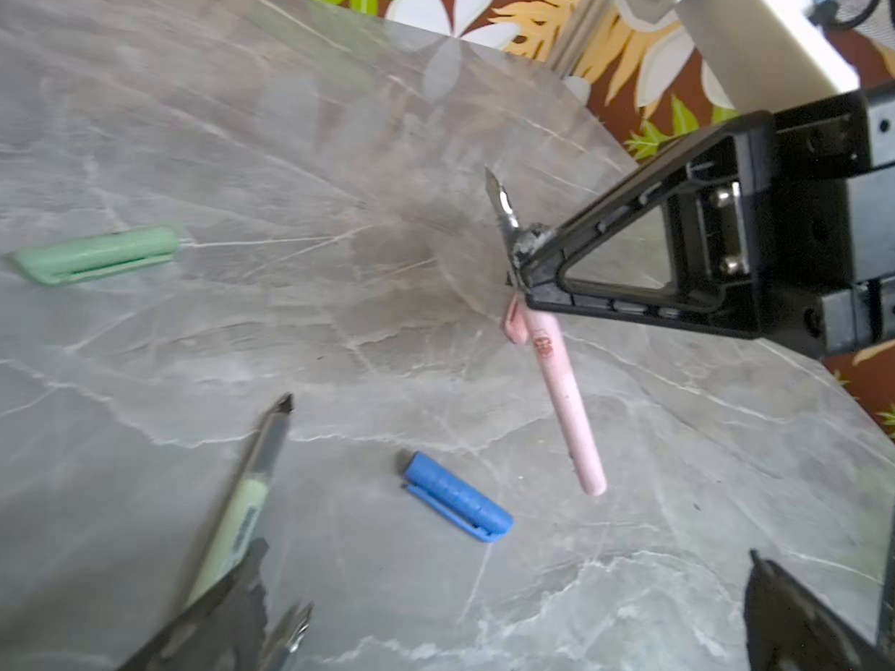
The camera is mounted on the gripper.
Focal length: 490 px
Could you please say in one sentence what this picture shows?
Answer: The picture shows pens and loose caps on a grey marbled tabletop, with a black robotic arm or gripper positioned over one of the pens.
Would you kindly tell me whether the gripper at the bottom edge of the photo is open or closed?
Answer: It appears open.
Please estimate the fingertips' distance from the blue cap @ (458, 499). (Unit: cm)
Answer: 14.4 centimetres
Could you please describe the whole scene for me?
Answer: Several pens and pen caps are spread out on a grey, marble-patterned surface. A black mechanical arm or gripper reaches in from the right over a pink pen, and a colourful floral pattern is visible beyond the edge of the surface. Dark, blurry gripper tips show at the bottom of the view.
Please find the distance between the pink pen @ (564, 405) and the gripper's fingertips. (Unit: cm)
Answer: 9.5 centimetres
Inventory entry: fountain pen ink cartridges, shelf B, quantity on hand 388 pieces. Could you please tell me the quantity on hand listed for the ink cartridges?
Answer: The quantity on hand is 388 pieces.
